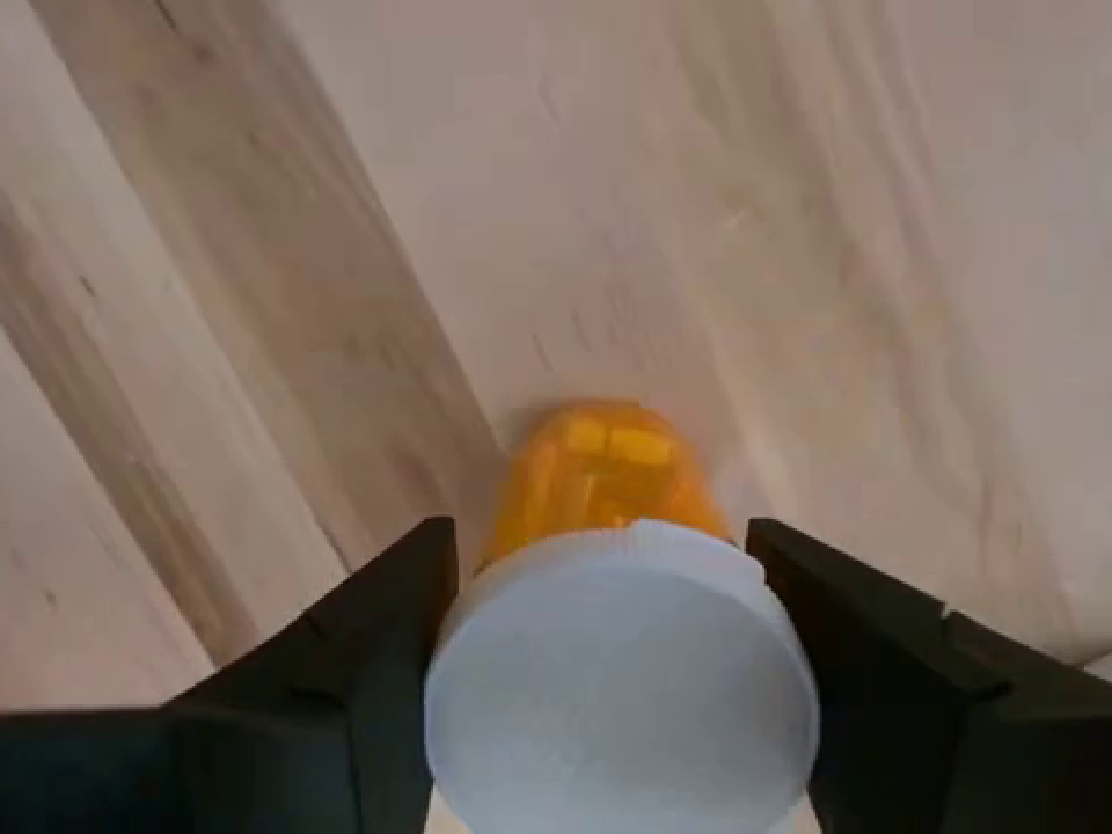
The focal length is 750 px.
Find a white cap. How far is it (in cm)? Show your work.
Position in the image: (624, 693)
Opposite edges: (429, 677), (811, 677)
Size in pixels = 811 - 429 = 382 px
Actual size ~ 3.9 cm
Depth = focal length * actual size / size in pixels = 750 * 3.9 / 382 = 7.7 cm
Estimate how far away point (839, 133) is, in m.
0.120
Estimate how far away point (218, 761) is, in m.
0.041
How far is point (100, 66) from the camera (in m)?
0.136
